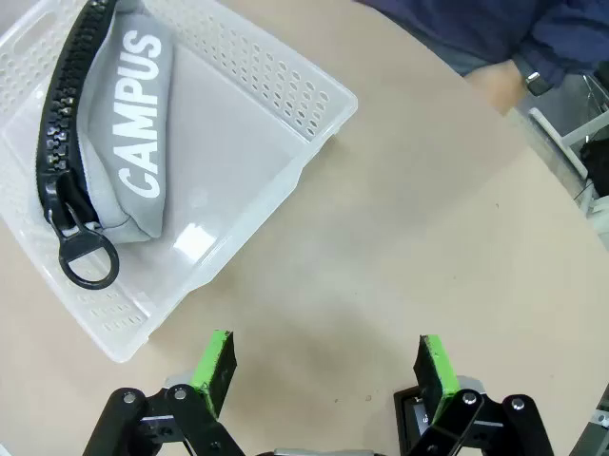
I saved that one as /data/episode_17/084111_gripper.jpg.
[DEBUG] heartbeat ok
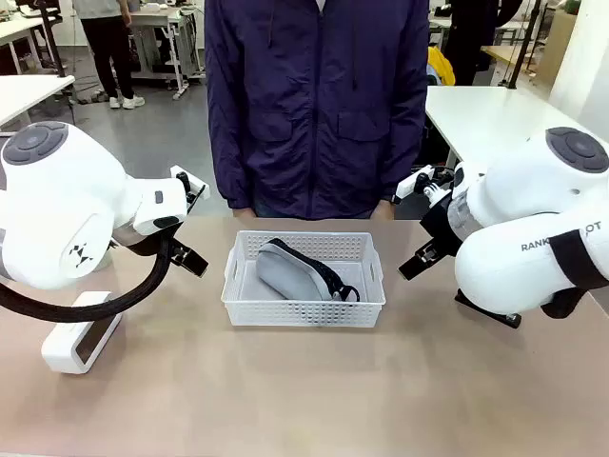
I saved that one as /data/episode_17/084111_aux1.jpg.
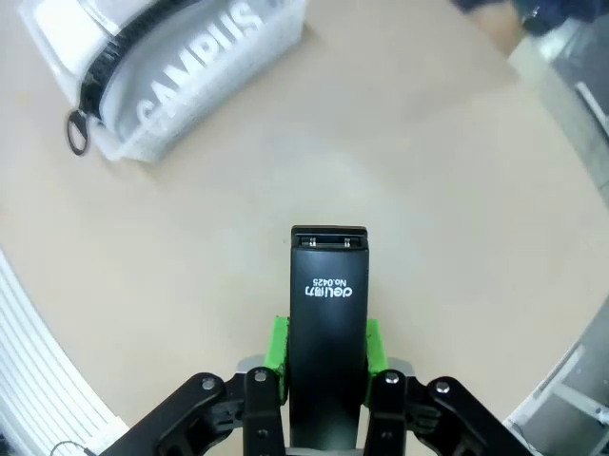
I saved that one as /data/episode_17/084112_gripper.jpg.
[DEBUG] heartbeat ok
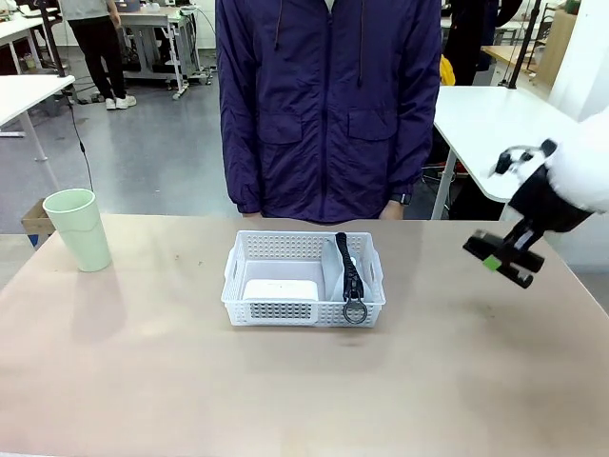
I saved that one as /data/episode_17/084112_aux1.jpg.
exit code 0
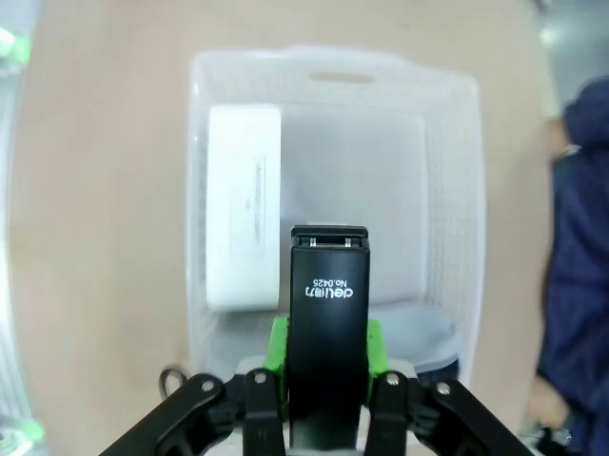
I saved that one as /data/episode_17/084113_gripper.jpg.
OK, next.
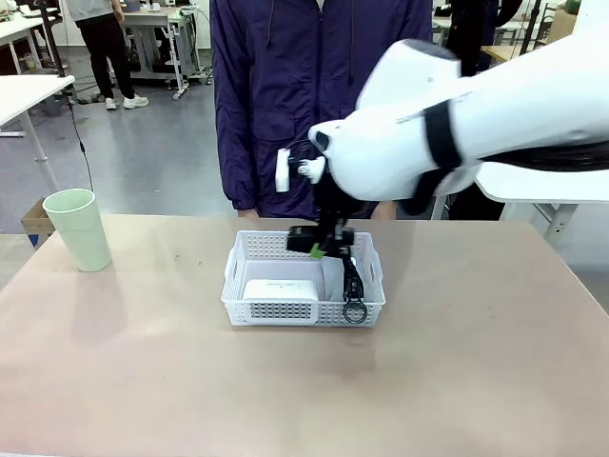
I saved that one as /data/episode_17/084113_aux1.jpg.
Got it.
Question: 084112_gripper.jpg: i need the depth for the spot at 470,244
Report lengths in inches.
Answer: The camera is 12.1 inches from the spot at 470,244.

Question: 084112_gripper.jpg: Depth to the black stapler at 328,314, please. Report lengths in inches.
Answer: I'd estimate 4.5 inches.

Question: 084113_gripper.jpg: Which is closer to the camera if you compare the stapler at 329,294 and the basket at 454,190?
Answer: It looks like the stapler is nearer.

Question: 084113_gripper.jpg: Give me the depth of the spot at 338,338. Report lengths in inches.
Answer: Estimated at 4.4 inches.

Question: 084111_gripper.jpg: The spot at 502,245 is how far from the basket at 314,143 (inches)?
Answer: Straight line: 8.2 inches.

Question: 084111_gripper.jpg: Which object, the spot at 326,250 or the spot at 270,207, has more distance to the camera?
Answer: The spot at 326,250 is the farther one.

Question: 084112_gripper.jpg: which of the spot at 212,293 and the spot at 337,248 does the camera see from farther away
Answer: I'd go with the spot at 212,293.

